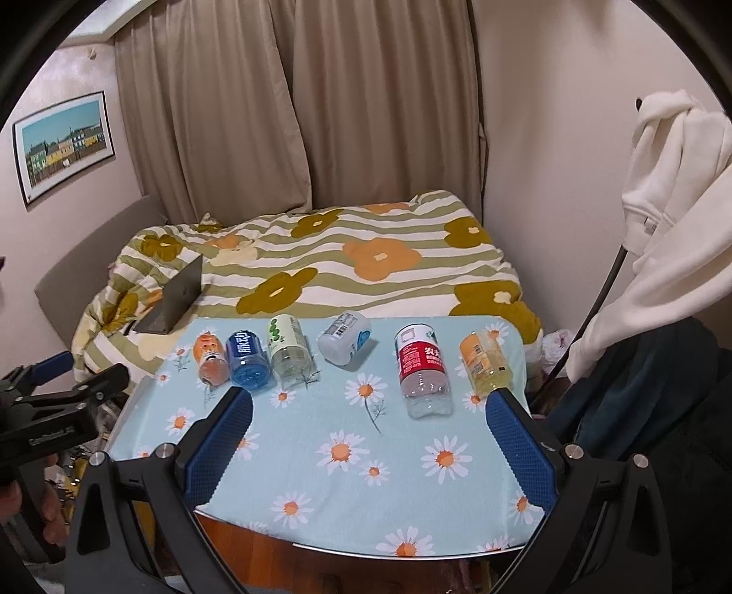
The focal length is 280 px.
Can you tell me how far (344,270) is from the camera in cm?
96.2

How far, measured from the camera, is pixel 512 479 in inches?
10.69

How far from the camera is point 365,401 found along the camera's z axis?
396 mm

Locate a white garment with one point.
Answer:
[672,219]

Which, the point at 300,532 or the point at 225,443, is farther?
the point at 300,532

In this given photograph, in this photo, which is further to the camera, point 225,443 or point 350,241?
point 350,241

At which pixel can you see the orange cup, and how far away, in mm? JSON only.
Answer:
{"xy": [209, 358], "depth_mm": 411}

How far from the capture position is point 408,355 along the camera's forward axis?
15.12 inches

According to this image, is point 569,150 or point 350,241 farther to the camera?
point 350,241

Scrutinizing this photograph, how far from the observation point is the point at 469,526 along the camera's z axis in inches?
9.34

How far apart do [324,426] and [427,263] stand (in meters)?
0.739

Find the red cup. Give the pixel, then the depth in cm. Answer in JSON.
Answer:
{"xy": [421, 366], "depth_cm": 36.0}

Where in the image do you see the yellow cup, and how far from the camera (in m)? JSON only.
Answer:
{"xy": [485, 362], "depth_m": 0.356}

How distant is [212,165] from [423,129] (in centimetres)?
128.7

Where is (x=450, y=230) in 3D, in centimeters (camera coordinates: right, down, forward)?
(35.8, -34.3, 112.8)

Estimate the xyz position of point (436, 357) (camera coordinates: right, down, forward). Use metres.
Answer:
(0.097, 0.064, 0.378)

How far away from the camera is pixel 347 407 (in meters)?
0.392

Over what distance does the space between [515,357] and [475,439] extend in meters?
0.145

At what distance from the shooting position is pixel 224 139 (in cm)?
128.0

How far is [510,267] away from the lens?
2.898 ft

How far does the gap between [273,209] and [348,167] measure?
51.6 centimetres
